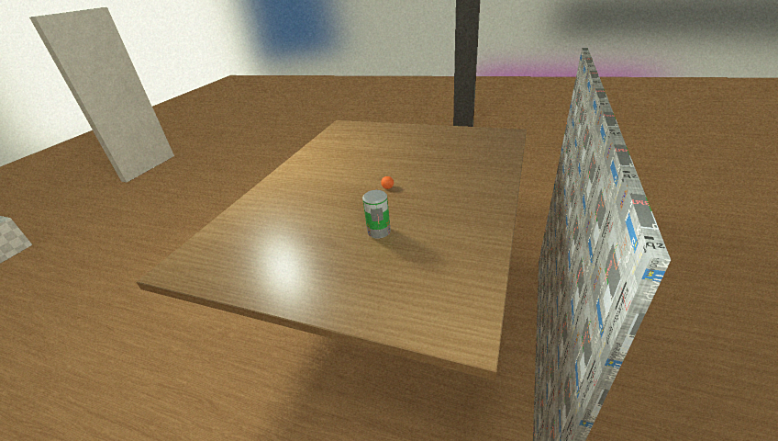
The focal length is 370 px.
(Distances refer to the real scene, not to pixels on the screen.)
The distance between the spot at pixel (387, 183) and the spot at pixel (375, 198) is 262 mm.
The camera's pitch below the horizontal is 35 deg.
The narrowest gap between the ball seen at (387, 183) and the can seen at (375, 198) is 193 mm.
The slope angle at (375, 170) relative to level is 0 deg.
